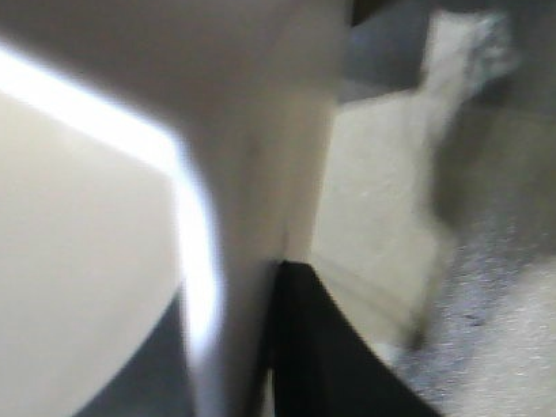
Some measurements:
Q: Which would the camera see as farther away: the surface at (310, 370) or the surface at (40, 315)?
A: the surface at (40, 315)
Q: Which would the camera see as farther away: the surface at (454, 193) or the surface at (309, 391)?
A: the surface at (454, 193)
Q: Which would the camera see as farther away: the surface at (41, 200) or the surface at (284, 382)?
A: the surface at (41, 200)
